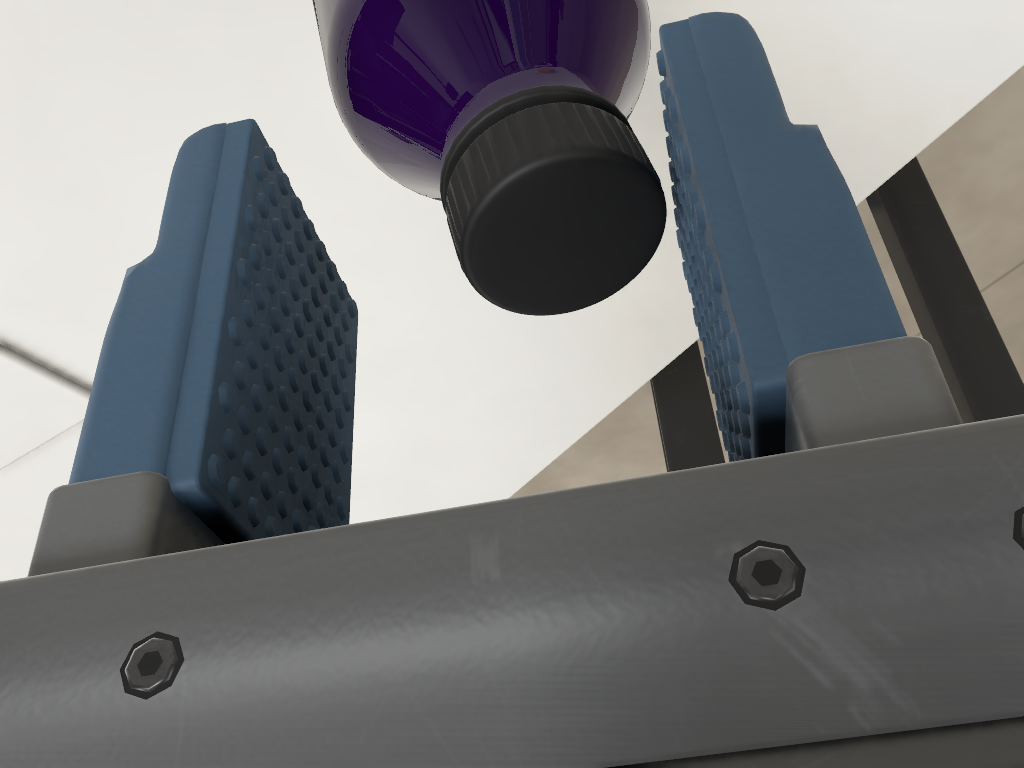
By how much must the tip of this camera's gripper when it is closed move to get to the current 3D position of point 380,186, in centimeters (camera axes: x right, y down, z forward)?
(-3.1, -2.5, 12.2)

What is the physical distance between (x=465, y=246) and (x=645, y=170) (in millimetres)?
22

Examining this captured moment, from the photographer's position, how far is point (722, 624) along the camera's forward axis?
0.061m

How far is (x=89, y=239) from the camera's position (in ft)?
0.850

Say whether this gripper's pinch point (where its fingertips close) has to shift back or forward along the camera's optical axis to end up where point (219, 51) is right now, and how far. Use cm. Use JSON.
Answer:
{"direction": "forward", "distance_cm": 8.7}

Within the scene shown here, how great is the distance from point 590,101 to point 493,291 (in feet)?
0.084

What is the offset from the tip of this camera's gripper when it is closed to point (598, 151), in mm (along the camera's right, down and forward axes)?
(13, 1, -22)

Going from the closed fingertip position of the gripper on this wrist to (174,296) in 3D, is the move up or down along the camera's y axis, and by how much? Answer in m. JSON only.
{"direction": "down", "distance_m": 0.017}

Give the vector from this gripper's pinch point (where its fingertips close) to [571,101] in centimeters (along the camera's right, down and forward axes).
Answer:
(1.0, -0.7, -1.4)

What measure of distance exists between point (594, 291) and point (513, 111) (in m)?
0.025

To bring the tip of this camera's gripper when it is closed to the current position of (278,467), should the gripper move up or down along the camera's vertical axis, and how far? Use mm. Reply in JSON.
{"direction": "down", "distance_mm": 35}

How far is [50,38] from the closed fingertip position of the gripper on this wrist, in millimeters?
137

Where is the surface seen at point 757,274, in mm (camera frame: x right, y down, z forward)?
(22, -10, 86)

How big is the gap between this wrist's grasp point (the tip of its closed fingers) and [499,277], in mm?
18

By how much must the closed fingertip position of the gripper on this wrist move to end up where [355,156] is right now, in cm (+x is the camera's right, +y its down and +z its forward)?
(-3.6, -3.1, 11.4)

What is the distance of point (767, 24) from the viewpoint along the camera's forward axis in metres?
0.220

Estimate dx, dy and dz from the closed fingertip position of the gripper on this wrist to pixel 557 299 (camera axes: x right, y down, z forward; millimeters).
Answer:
(9, 16, -6)

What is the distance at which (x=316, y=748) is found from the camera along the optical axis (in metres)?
0.062

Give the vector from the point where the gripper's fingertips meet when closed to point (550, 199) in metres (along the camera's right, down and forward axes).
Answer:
(0.008, 0.005, -0.019)

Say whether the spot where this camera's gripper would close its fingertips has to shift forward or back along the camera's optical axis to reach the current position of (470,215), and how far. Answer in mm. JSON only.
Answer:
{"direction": "back", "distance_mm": 19}
